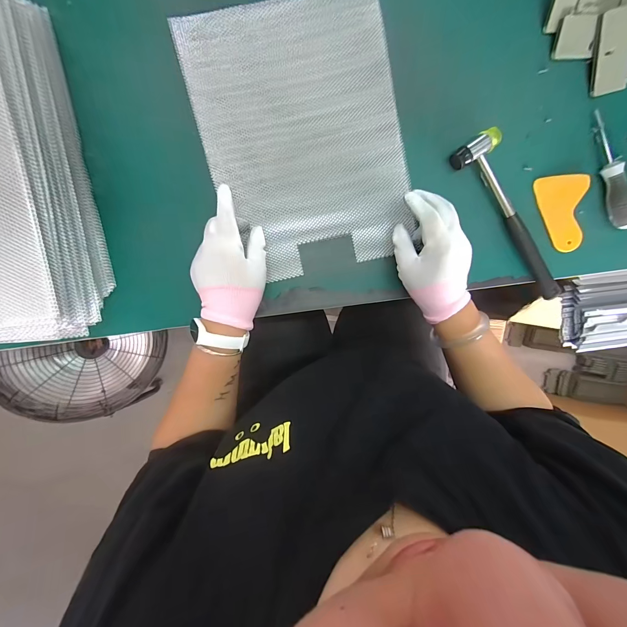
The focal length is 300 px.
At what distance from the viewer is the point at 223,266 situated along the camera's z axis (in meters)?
0.344

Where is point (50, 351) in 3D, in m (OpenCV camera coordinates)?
(-0.702, 0.101, 0.788)

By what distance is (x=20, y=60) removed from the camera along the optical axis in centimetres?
28.7

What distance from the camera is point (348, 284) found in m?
0.422

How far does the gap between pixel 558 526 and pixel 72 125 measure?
60.7 cm

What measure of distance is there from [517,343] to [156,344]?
4.018 ft

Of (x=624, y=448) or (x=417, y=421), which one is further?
(x=624, y=448)

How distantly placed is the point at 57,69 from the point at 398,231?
0.443 meters

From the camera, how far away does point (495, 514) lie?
204 millimetres

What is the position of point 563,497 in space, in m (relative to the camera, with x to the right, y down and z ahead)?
(0.177, 0.130, 0.209)

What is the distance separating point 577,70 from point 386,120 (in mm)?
250

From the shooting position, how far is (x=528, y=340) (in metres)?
0.993

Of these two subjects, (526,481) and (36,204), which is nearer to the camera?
(526,481)

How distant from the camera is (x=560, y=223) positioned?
0.403m

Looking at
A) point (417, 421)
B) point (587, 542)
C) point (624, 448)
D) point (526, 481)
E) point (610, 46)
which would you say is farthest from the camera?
point (624, 448)

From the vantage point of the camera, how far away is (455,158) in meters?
0.380

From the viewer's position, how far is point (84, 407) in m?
0.857

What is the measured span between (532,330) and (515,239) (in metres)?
0.727

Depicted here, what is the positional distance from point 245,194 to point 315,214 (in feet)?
0.310

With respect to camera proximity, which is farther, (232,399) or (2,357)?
(2,357)

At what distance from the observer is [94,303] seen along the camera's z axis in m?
0.362

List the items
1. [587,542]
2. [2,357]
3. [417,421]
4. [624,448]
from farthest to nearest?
1. [624,448]
2. [2,357]
3. [417,421]
4. [587,542]

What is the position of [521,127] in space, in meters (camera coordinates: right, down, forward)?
(0.274, -0.246, 0.390)
